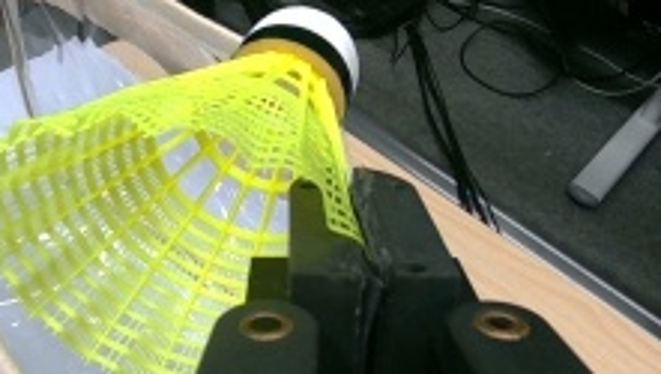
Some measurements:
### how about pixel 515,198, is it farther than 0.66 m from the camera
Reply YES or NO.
YES

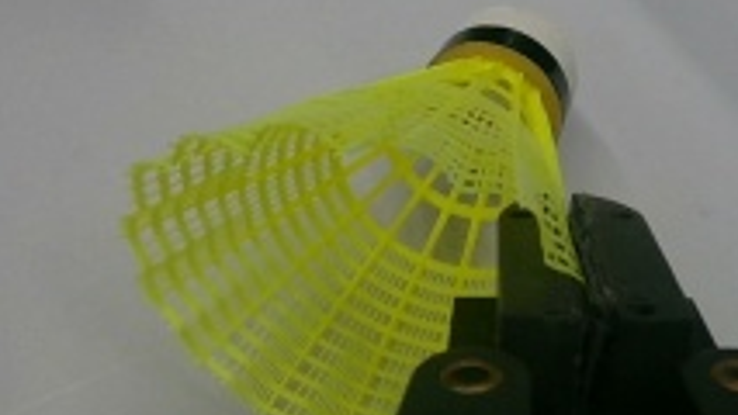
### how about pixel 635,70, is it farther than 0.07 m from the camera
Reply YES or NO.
YES

